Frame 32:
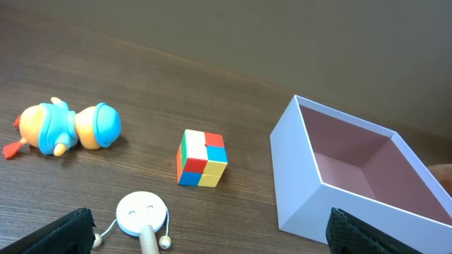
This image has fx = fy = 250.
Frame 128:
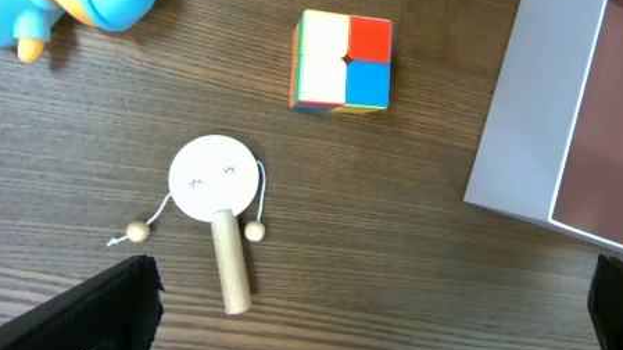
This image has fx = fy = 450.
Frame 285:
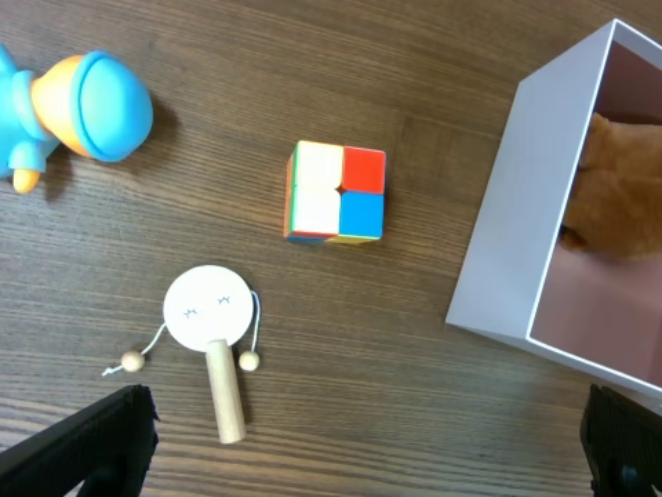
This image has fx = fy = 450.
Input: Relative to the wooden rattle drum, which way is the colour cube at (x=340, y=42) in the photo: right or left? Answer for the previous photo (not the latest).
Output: right
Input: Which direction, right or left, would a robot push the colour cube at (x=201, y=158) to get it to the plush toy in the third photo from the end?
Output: left
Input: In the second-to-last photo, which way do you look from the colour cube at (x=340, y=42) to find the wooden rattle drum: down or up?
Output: down
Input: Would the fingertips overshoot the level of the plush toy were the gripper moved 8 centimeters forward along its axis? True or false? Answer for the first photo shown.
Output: false
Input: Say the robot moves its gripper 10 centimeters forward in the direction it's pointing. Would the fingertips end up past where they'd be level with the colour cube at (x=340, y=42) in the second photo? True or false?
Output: false
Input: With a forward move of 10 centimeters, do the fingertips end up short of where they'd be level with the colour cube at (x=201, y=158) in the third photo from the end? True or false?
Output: true
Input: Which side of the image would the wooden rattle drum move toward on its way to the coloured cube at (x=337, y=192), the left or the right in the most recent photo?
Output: right
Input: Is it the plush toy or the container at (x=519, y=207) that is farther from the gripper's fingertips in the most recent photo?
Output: the plush toy
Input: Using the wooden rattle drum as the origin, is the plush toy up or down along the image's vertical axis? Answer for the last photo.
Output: up
